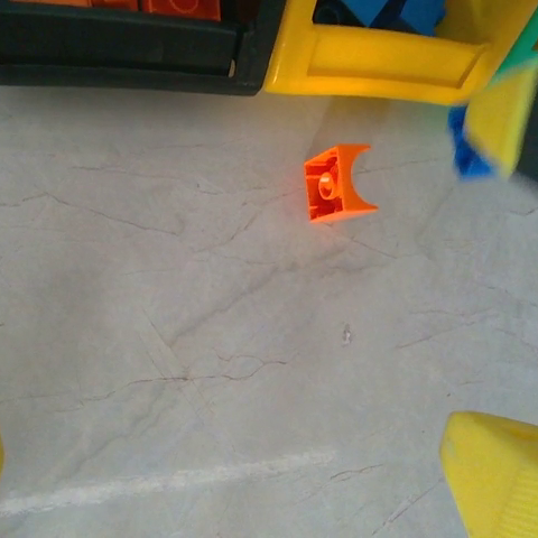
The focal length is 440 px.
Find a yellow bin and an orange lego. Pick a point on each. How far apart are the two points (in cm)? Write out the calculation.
Yellow bin: pixel (318, 58), depth ≈ 18.7 cm
Orange lego: pixel (333, 201), depth ≈ 21.5 cm
Offset in the image plane ≈ 5.8 cm
Depth offset = 21.5 - 18.7 = 2.8 cm
Total distance = √(offset in the image plane² + depth offset²) = √(5.8² + 2.8²) = 6.4 cm
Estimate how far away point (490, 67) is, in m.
0.21
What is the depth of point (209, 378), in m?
0.21
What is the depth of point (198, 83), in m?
0.18
